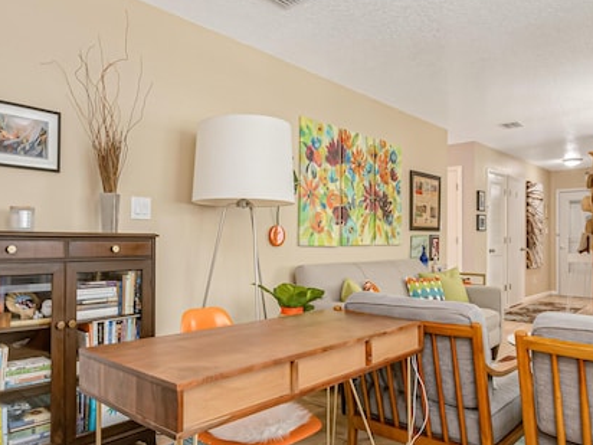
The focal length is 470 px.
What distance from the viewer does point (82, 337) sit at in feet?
6.90

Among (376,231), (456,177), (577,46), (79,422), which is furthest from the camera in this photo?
(456,177)

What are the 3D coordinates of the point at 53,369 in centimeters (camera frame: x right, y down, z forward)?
(-108, 65, 199)

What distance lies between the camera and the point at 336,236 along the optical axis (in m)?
4.12

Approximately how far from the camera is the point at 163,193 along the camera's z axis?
2827mm

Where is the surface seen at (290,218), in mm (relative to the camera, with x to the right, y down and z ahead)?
(-58, -28, 3691)

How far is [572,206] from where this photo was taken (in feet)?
30.4

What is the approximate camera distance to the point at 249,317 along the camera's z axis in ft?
10.8

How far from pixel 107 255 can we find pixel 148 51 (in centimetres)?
130

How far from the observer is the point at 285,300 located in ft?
9.46

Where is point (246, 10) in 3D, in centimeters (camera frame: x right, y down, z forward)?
(-31, -126, 290)

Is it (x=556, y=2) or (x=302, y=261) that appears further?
(x=302, y=261)

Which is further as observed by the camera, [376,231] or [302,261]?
[376,231]

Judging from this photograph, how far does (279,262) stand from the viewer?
360 cm

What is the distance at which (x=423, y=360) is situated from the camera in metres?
1.94

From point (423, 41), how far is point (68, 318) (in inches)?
112

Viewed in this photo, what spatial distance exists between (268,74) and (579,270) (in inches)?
308

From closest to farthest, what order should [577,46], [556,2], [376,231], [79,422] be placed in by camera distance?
[79,422] → [556,2] → [577,46] → [376,231]

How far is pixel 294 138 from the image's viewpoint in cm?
375

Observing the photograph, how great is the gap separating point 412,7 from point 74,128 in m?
2.04

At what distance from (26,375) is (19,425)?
0.21 meters

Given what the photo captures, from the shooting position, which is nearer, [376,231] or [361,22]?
[361,22]

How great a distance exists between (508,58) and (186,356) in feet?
11.4
